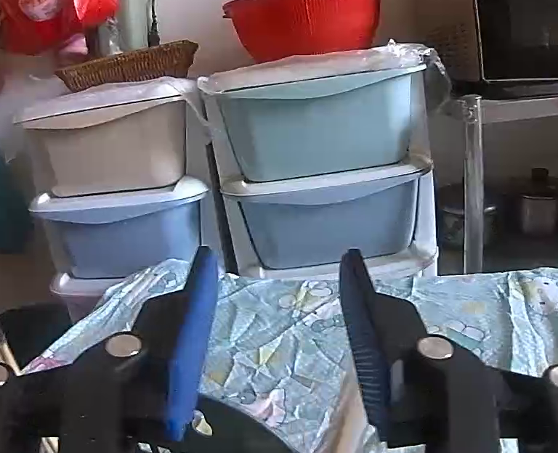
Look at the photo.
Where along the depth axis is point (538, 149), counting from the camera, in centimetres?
98.6
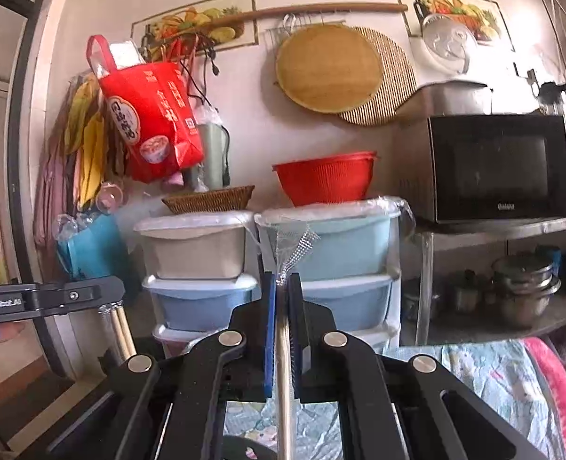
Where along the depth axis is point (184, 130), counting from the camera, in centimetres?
83.8
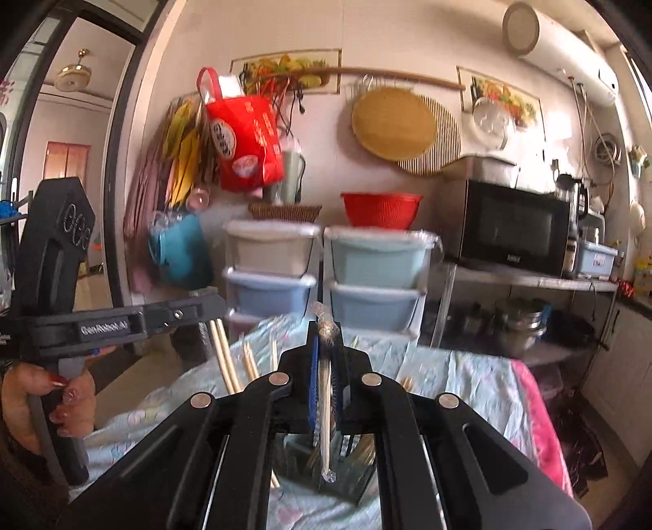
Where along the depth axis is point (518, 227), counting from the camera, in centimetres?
59.3
